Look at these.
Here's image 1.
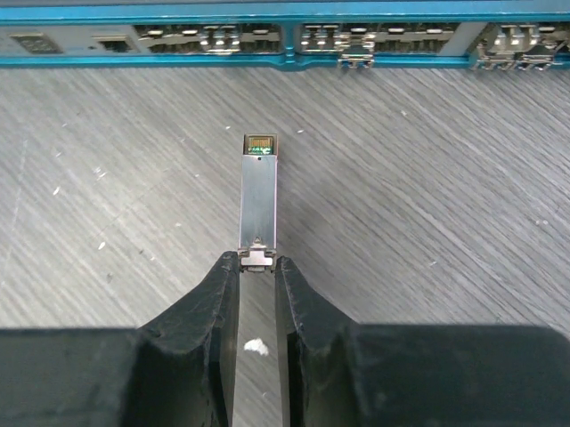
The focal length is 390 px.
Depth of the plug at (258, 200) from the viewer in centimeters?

The depth is 14.2 centimetres.

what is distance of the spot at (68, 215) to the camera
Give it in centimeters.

Depth: 17.1 centimetres.

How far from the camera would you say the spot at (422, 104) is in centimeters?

17.2 centimetres from the camera.

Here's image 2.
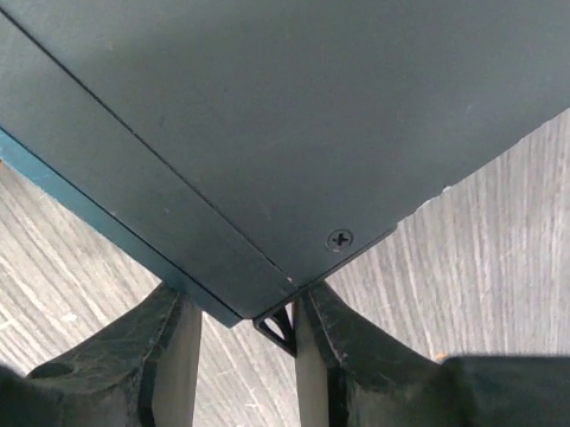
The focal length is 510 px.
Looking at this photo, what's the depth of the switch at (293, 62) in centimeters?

8.6 centimetres.

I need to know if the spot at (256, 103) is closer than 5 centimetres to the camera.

no

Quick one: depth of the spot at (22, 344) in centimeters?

The camera is 16.7 centimetres from the spot at (22, 344).

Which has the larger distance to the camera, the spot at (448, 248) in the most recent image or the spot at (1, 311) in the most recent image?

Farther: the spot at (448, 248) in the most recent image

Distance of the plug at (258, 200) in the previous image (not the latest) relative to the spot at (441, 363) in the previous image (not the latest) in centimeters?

Roughly 11.4 centimetres.

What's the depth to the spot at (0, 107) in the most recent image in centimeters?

Maybe 7.9 centimetres.

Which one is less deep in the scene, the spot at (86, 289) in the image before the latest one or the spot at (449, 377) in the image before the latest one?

That's the spot at (449, 377) in the image before the latest one.

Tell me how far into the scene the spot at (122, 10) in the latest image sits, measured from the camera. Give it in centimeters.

The camera is 7.5 centimetres from the spot at (122, 10) in the latest image.

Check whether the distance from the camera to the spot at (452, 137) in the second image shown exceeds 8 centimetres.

yes

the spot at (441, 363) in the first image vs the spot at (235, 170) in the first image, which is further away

That would be the spot at (235, 170) in the first image.

